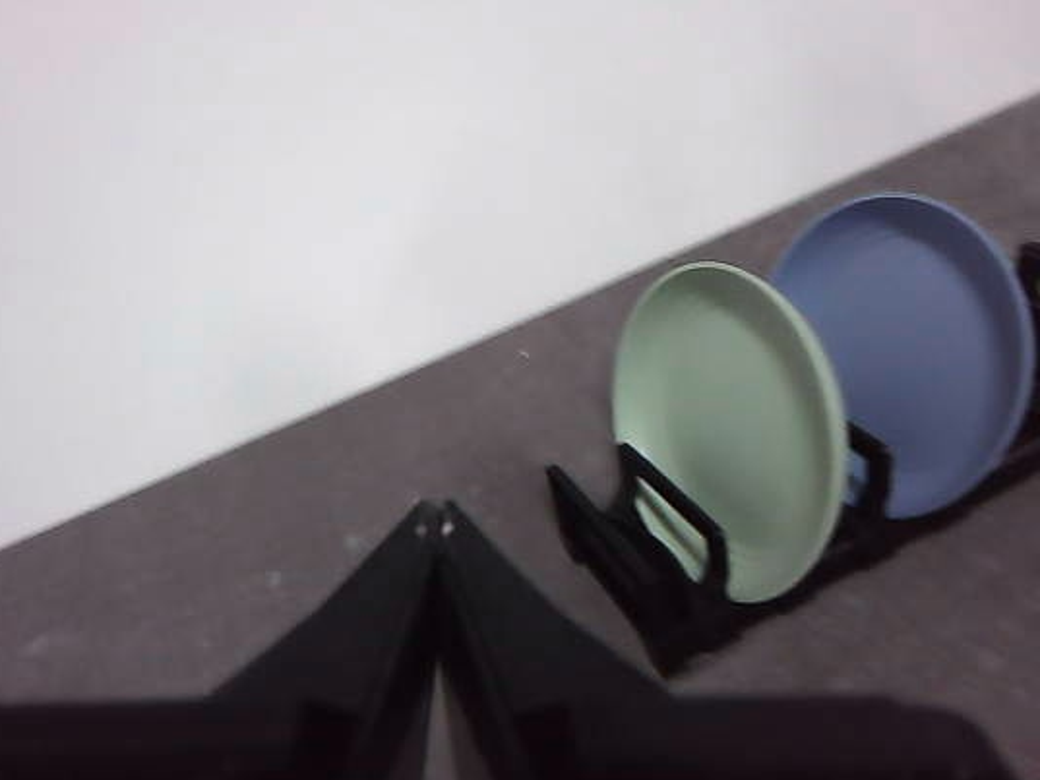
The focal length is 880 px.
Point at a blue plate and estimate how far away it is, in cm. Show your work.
Pixel: (909, 293)
Edges: (856, 200), (988, 470)
Apparent size = √((988 - 856)² + (470 - 200)²) = 301 px
Physical size ≈ 17.9 cm
Depth = focal length × physical size / apparent size = 880 × 17.9 / 301 = 52.3 cm
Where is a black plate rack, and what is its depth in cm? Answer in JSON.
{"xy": [684, 614], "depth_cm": 51.4}
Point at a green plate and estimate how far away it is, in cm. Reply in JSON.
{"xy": [727, 399], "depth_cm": 53.3}
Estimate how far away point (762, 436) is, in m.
0.505
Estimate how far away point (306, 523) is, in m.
0.696
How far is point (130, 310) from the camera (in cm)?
75.5
